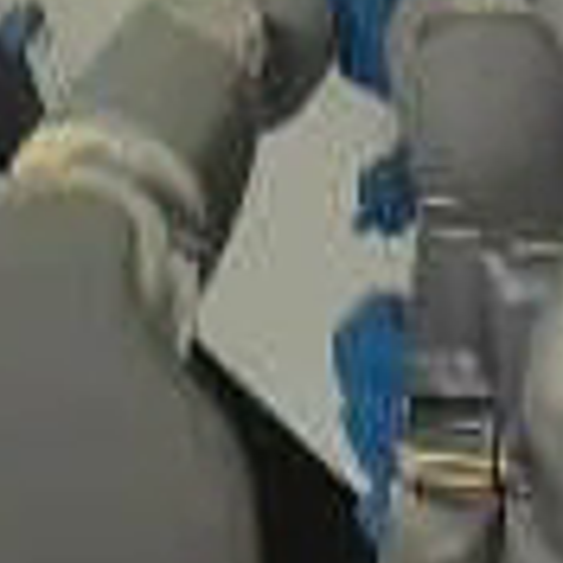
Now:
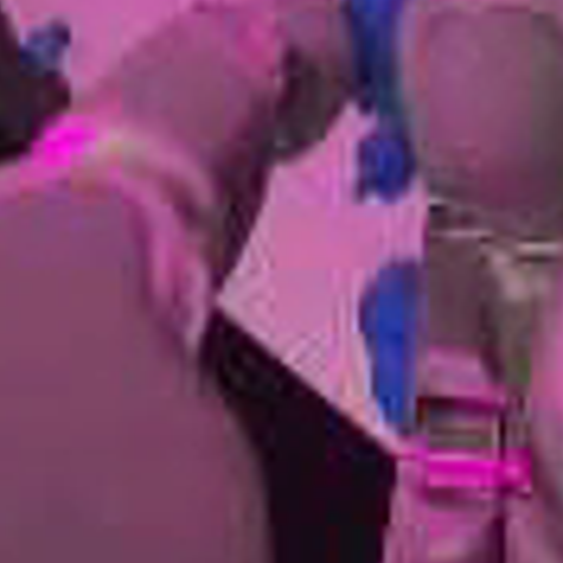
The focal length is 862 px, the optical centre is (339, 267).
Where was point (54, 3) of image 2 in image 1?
out of view
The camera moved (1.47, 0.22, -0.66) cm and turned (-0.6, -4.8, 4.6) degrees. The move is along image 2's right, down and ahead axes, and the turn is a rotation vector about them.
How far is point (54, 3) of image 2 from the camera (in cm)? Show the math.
In image 1: out of view, so can't triangulate
Depth by eye ≈ 29.8 cm
